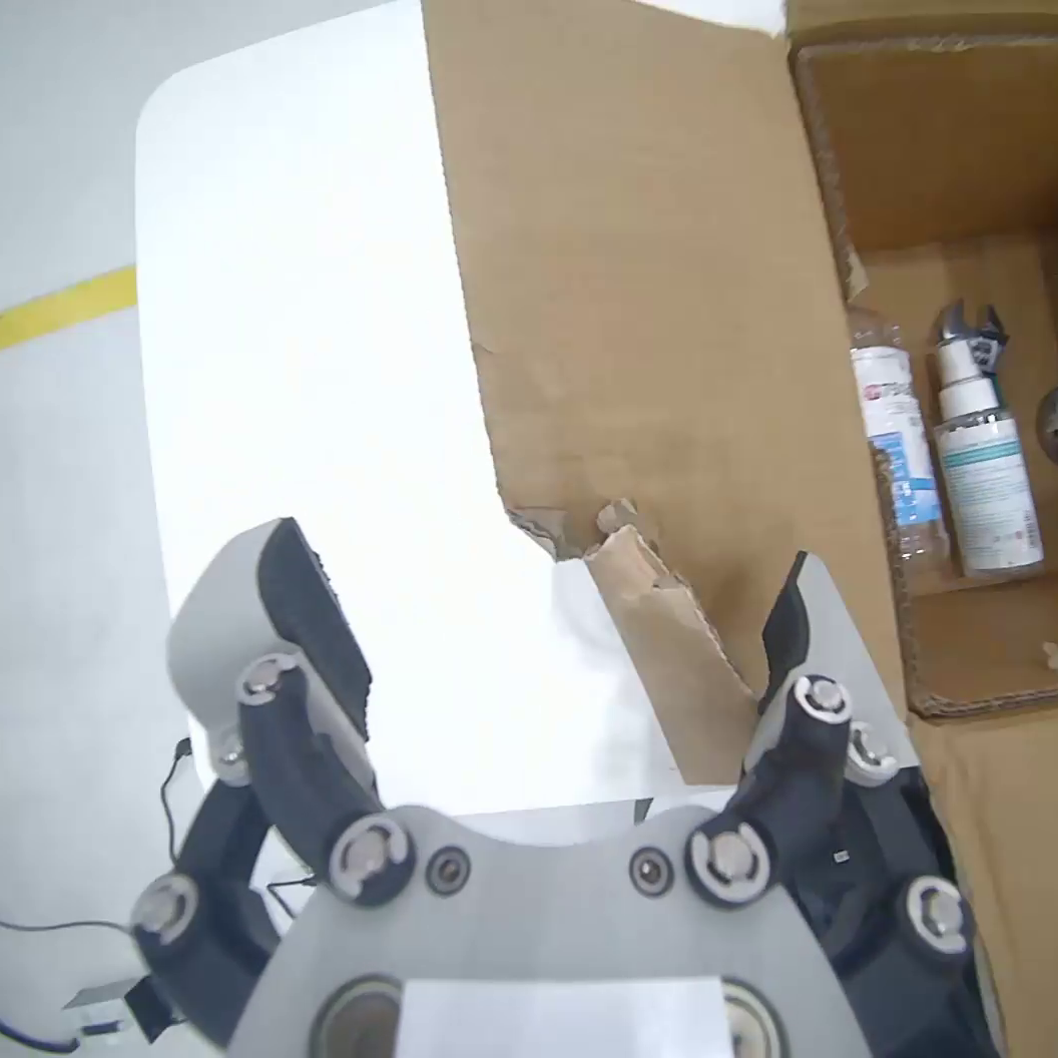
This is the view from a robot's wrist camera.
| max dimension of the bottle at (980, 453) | 15.3 cm. |
